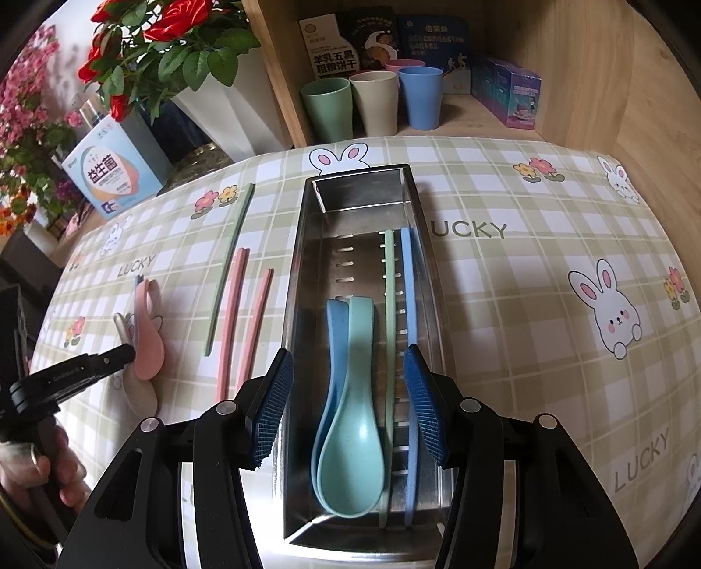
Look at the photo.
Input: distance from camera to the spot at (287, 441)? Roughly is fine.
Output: 5 in
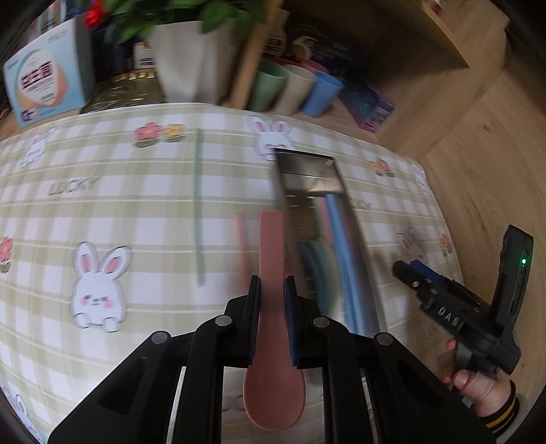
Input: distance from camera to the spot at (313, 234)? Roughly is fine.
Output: 10 in
